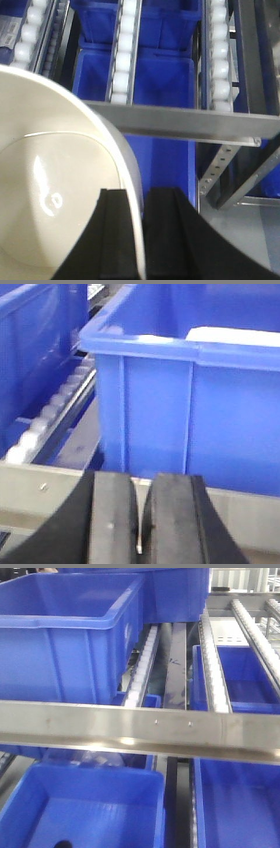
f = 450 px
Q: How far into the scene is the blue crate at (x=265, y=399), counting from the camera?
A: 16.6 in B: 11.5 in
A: A: 16.6 in
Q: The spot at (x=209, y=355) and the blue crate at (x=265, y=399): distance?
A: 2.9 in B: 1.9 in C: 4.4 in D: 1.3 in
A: A: 2.9 in
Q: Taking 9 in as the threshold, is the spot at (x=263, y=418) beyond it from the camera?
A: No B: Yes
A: B: Yes
